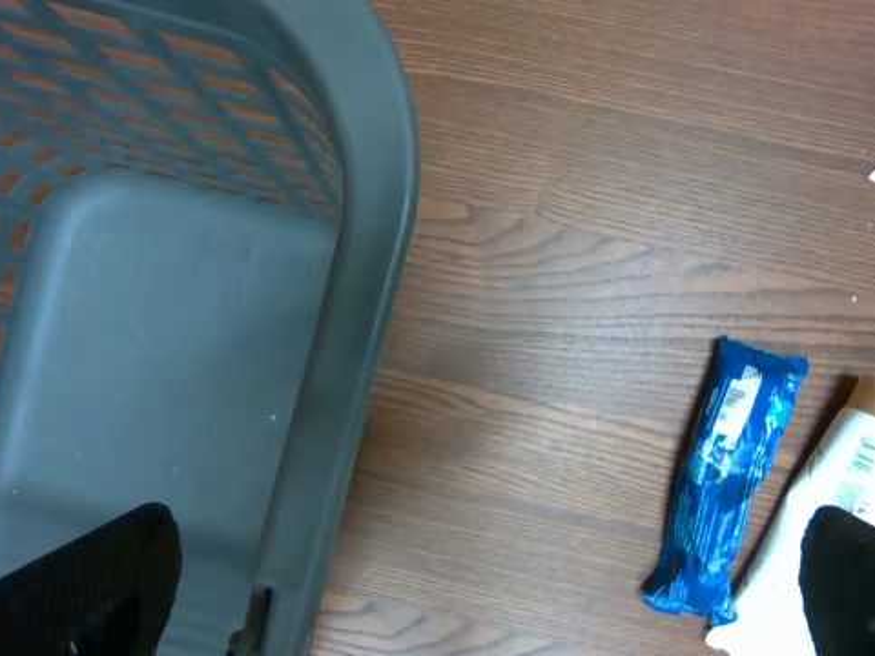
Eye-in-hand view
Input: The blue packet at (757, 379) — how far ahead of the fingertips along the approach axis? Answer in centimeters.
Output: 26.1 centimeters.
Input: What's the offset between my fingertips and the basket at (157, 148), per axis of my own frame? Answer in centimeters.
Output: Left: 18.3 centimeters, up: 1.8 centimeters, forward: 27.2 centimeters.
Input: Straight-line distance, gripper fingertips to the white tube? Answer in centimeters.
Output: 37.2 centimeters.
Input: Relative to where the hand is now, is the blue packet left or right?
Output: Right.
